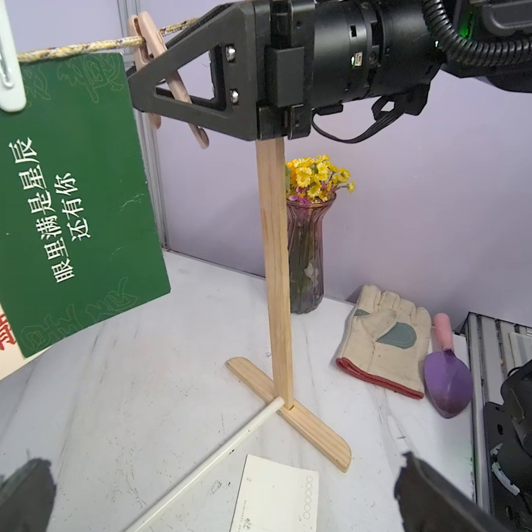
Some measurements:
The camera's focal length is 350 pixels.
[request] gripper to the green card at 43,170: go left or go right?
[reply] left
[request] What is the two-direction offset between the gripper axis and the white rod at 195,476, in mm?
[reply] 44 to the left, then 312 down
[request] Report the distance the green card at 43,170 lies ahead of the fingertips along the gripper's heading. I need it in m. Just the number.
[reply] 0.143
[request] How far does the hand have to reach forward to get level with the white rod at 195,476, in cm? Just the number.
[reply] 22.2
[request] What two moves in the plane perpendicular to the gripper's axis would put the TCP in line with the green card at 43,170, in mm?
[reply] 107 to the left, then 50 up
